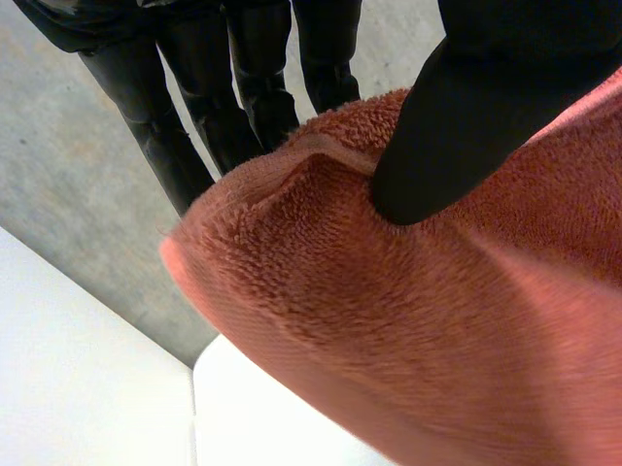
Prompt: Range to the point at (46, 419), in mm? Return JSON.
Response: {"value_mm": 409}

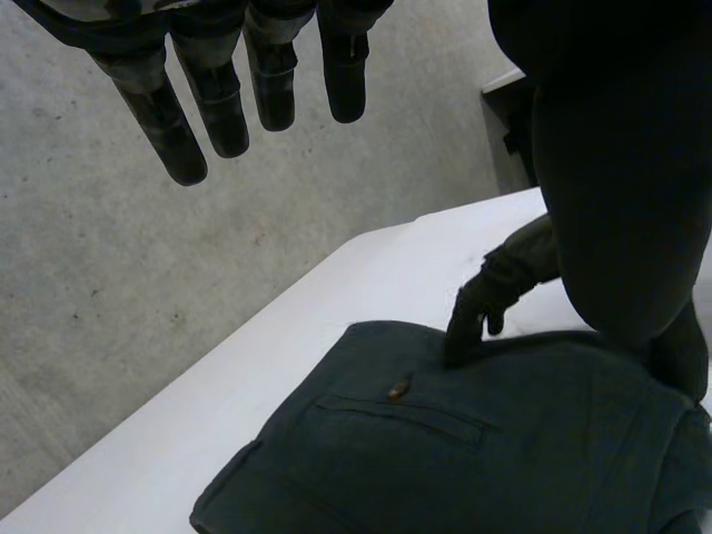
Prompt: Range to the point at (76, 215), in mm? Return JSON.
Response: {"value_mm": 579}

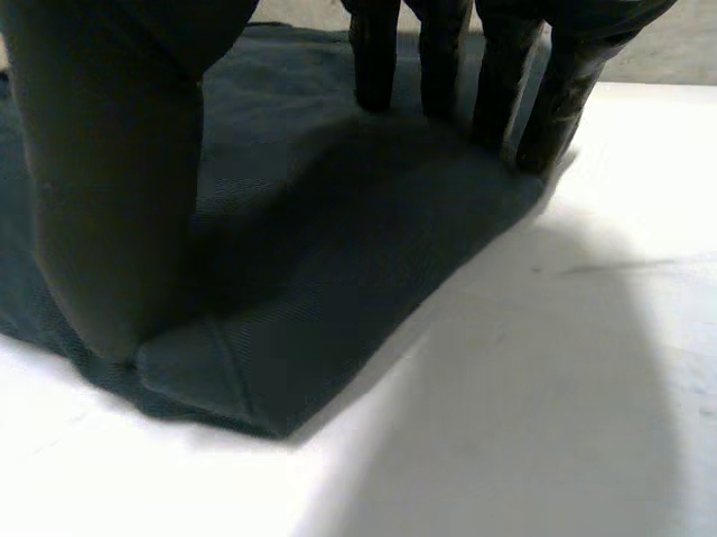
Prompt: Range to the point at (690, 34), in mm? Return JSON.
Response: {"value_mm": 484}

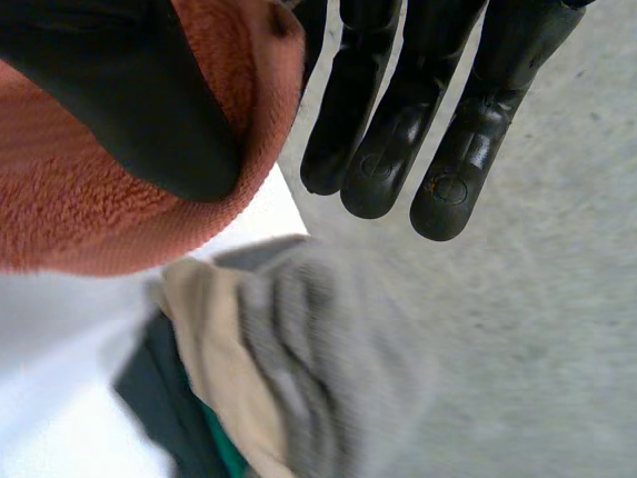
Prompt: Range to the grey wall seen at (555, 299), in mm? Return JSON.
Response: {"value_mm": 650}

